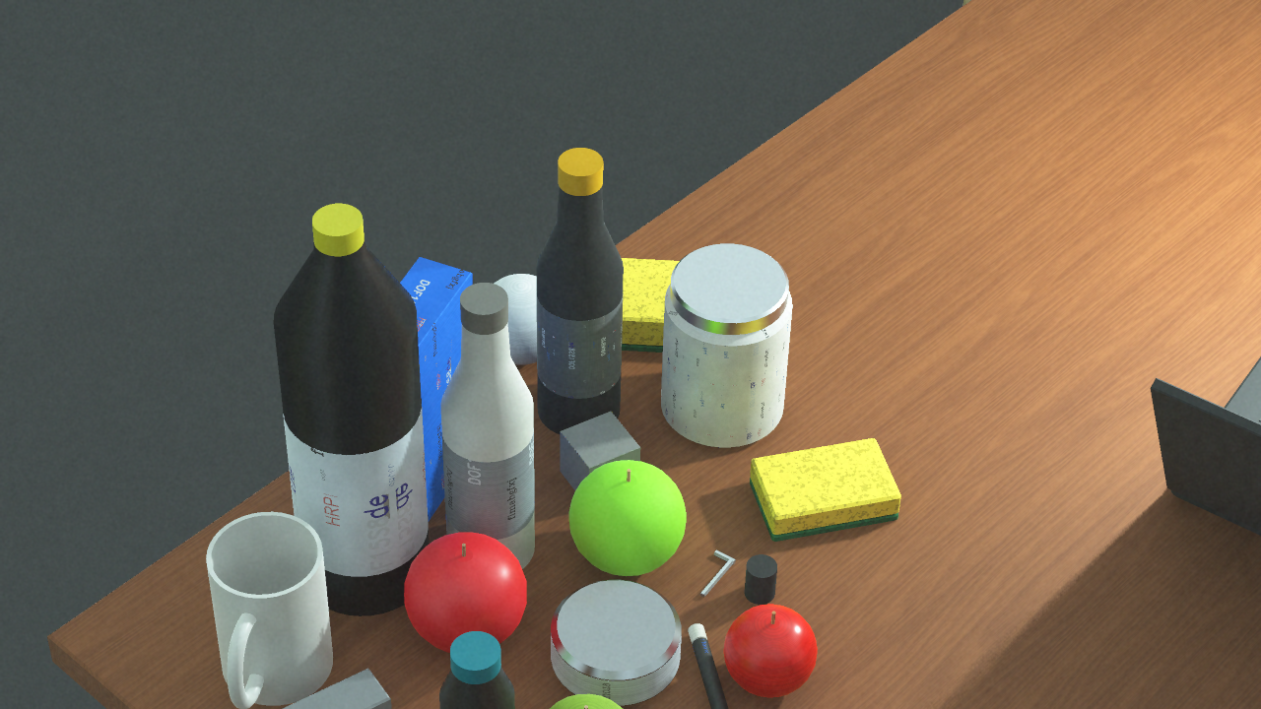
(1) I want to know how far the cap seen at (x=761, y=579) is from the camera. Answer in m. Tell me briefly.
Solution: In this image, the depth of the cap seen at (x=761, y=579) is roughly 1.7 metres.
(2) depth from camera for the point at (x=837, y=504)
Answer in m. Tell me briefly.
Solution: The distance from the camera to the point at (x=837, y=504) is 1.7 metres.
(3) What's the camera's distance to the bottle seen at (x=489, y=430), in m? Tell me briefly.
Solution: The camera is separated from the bottle seen at (x=489, y=430) by 1.6 metres.
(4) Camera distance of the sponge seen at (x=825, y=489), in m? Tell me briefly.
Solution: The distance between the lens and the sponge seen at (x=825, y=489) is 1.7 metres.
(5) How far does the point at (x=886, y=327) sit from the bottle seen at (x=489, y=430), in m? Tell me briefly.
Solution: Straight-line distance, the bottle seen at (x=489, y=430) to the point at (x=886, y=327): 0.4 metres.
